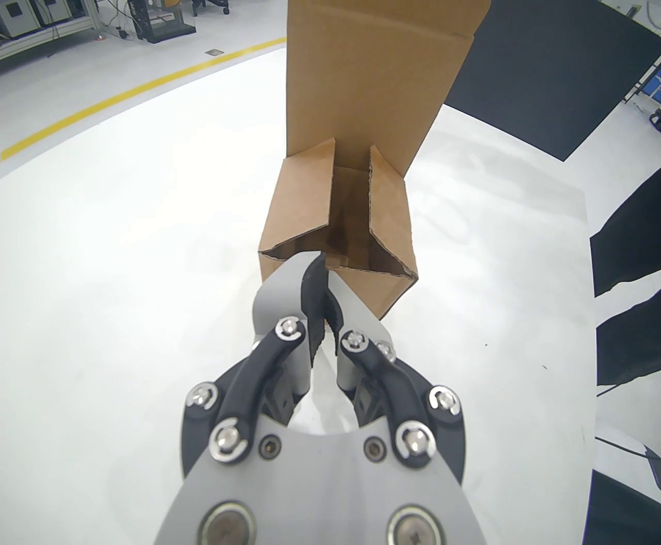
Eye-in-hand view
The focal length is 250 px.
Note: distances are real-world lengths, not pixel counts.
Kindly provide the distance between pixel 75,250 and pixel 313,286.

Around 23.7 cm, point to point.

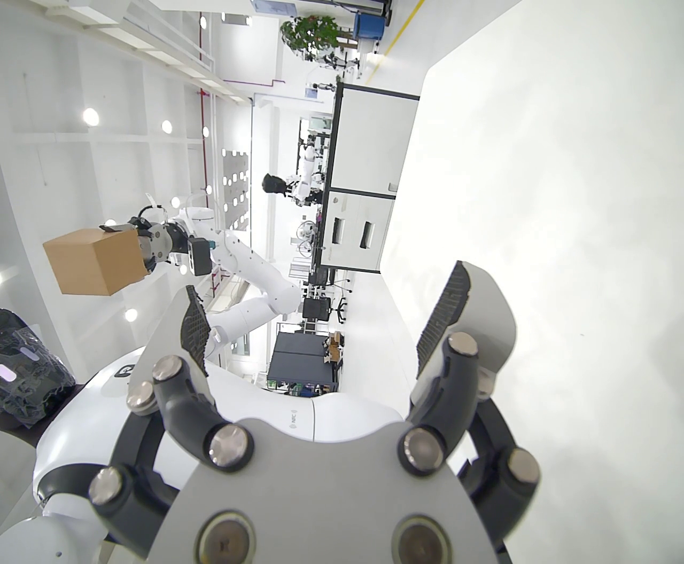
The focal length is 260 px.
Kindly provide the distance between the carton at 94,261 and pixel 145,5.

Around 610.4 cm, point to point.

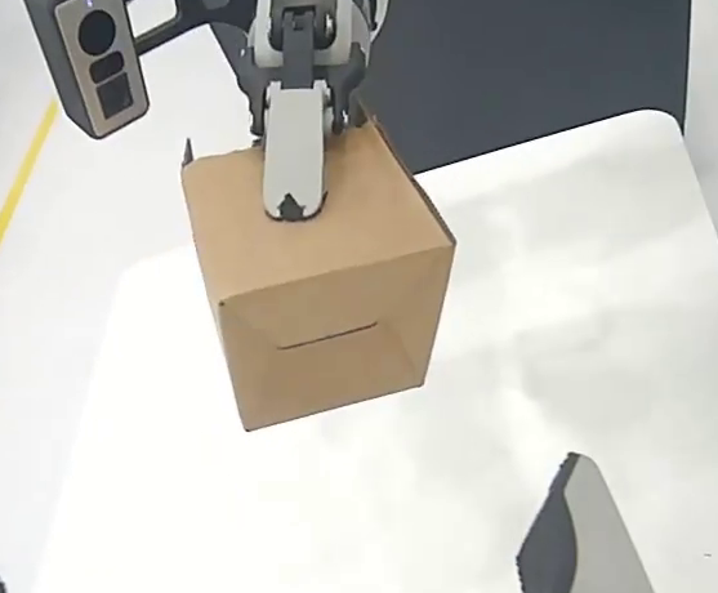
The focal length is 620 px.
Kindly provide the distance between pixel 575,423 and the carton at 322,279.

Around 30.6 cm, point to point.

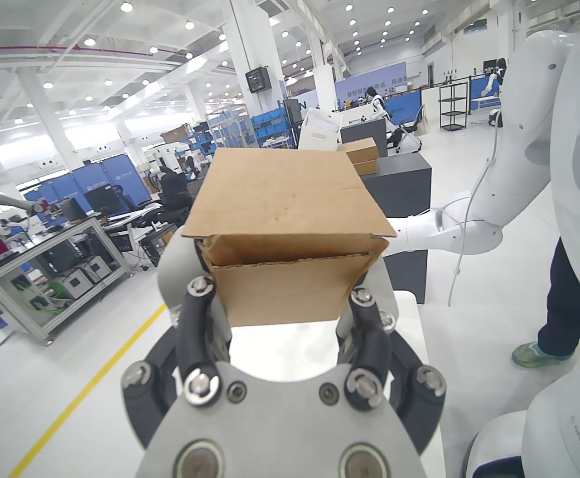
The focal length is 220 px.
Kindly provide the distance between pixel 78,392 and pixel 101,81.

Around 891.9 cm, point to point.

